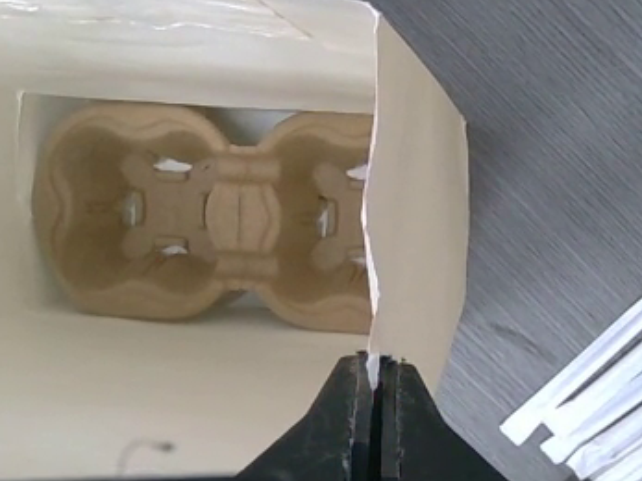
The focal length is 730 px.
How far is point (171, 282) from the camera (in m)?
0.36
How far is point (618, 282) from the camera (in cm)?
37.7
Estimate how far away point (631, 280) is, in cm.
37.6
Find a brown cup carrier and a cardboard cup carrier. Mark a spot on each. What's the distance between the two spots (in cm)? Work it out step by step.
Brown cup carrier: at (163, 219), depth ≈ 37.2 cm
Cardboard cup carrier: at (241, 148), depth ≈ 34.1 cm
Gap in the image plane ≈ 5.5 cm
Depth gap = 37.2 − 34.1 = 3.1 cm
Straight-line distance = √(gap in the image plane² + depth gap²) = √(5.5² + 3.1²) = 6.3 cm
